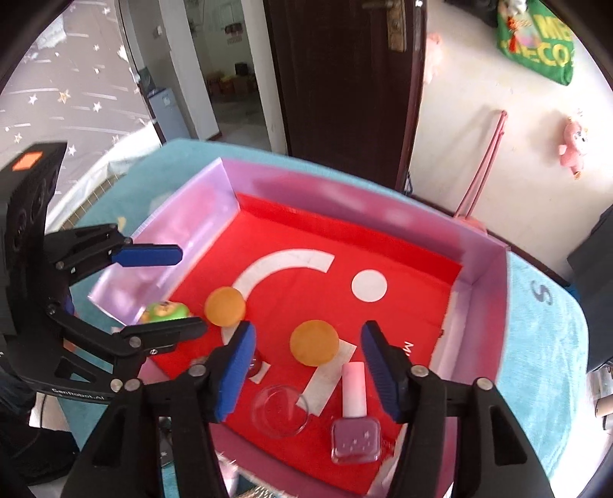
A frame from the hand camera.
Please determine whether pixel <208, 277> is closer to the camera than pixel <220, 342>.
no

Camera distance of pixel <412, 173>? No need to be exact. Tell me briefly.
The camera is 43 inches from pixel <412, 173>.

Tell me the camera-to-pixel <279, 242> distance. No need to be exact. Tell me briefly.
10 inches.

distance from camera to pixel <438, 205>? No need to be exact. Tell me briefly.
I'd say 45 inches.

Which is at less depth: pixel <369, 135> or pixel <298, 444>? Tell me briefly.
Looks like pixel <298, 444>.

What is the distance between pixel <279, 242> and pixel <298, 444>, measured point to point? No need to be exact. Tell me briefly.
About 8 inches apart.

